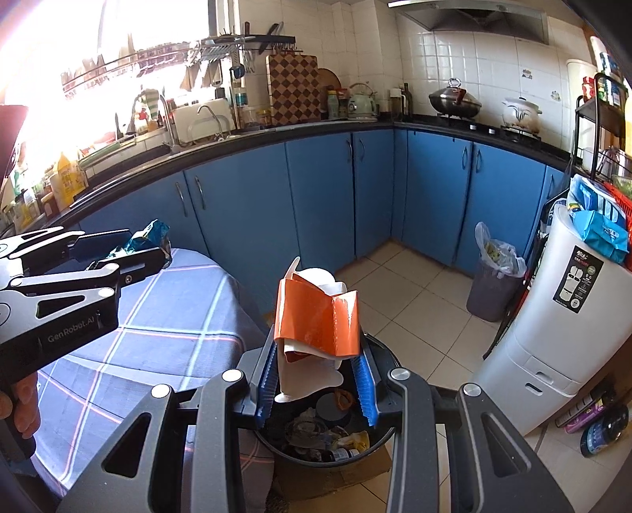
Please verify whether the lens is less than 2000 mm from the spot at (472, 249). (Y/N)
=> Y
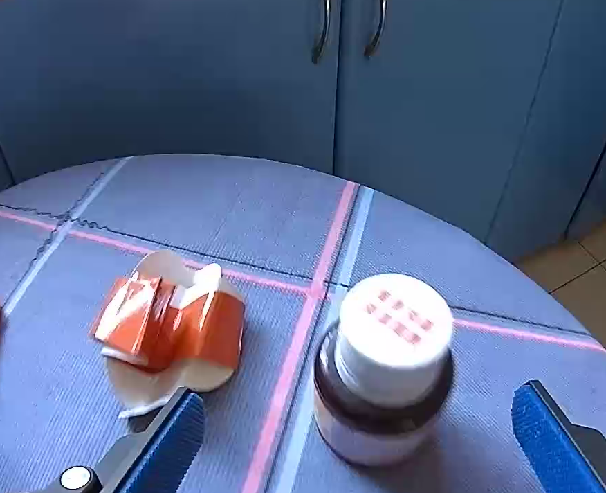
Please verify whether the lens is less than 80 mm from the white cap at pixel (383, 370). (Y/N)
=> N
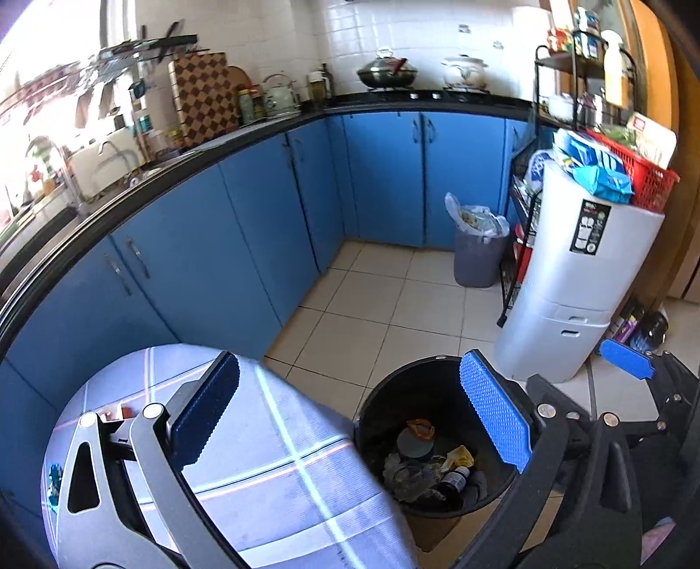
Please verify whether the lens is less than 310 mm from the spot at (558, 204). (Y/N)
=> N
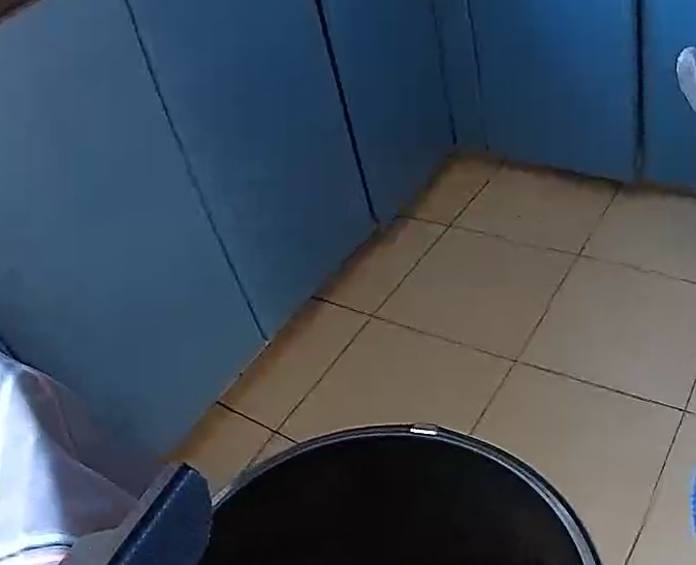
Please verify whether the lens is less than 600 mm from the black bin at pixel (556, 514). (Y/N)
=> Y
